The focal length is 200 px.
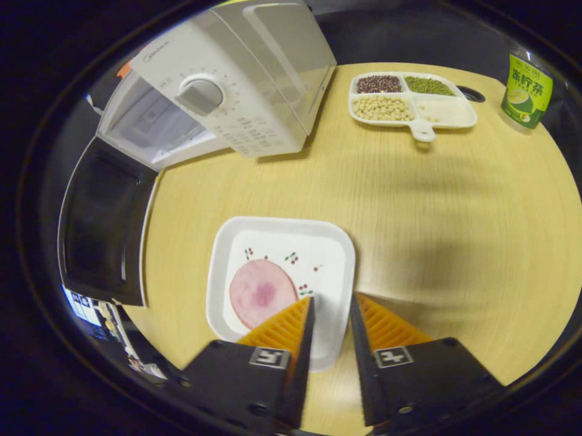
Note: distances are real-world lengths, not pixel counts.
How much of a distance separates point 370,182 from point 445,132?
116 millimetres

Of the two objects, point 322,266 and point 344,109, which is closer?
point 322,266

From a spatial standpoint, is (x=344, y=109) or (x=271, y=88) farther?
(x=344, y=109)

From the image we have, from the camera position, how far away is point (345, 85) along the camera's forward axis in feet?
0.76

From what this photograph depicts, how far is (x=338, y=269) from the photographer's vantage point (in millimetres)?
154

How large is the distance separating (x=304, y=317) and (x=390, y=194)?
13.3 centimetres

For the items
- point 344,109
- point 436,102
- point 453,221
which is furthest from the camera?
point 344,109

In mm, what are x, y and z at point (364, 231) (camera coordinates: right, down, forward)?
(62, 13, 156)

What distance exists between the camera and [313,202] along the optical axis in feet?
0.61

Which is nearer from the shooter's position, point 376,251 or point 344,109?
point 376,251

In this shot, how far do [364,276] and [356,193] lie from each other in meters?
0.08

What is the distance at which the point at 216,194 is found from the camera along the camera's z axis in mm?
261

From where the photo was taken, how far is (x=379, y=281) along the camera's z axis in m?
0.14

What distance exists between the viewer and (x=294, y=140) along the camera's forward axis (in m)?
0.17

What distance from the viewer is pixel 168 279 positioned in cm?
26.9

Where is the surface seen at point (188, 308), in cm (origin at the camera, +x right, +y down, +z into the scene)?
(-15.8, 14.6, 23.0)

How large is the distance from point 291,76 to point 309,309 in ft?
0.75

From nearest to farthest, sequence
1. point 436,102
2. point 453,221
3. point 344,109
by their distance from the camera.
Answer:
point 453,221 → point 436,102 → point 344,109

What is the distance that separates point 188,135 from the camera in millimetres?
291

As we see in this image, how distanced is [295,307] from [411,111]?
24.4 centimetres

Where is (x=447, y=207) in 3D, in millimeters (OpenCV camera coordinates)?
(131, -11, 126)

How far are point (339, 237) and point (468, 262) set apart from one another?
115mm

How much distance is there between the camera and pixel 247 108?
0.13 m
